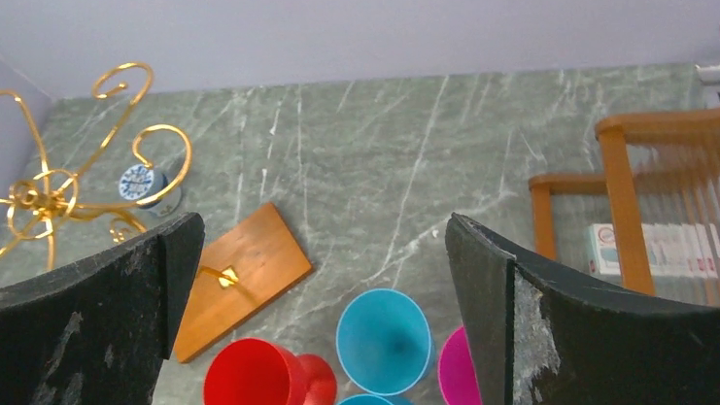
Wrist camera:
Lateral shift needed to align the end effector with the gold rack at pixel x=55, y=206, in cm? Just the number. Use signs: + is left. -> +20.1
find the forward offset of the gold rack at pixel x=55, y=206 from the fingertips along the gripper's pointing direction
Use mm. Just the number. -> 93
